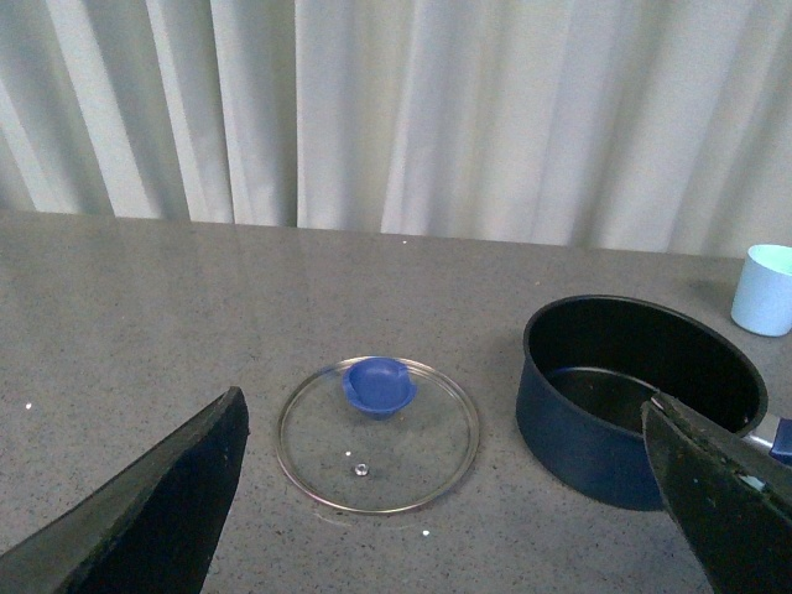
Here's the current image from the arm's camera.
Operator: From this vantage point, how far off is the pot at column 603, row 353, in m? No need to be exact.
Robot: 0.47 meters
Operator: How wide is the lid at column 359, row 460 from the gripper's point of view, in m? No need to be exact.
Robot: 0.12 meters
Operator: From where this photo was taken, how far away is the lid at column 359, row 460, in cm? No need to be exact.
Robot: 39 centimeters
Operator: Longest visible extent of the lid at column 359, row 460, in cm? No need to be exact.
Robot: 17 centimeters
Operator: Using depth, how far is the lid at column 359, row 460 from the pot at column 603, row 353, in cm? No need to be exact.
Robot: 25 centimeters
